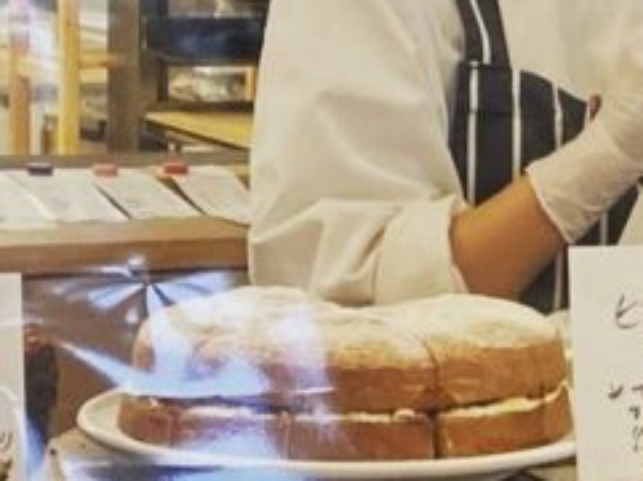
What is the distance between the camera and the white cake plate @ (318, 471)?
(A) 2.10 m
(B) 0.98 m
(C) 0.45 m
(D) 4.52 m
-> A
